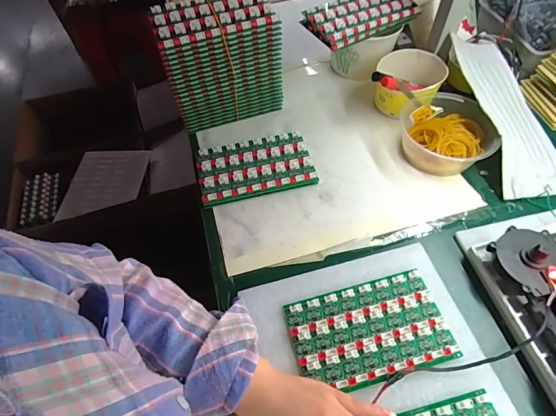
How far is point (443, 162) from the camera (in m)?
0.53
